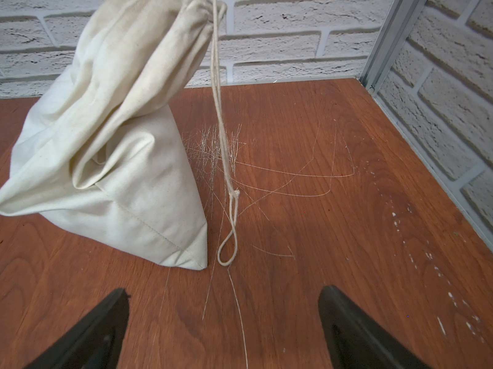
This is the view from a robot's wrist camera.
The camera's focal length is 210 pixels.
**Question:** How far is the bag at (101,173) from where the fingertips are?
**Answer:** Distance is 4.3 in.

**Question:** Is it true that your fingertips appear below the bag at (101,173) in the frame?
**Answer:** Yes.

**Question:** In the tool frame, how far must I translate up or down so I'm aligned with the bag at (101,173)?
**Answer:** You'd move 1.2 in up.

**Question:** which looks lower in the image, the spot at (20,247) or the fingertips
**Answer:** The fingertips are lower in the image.

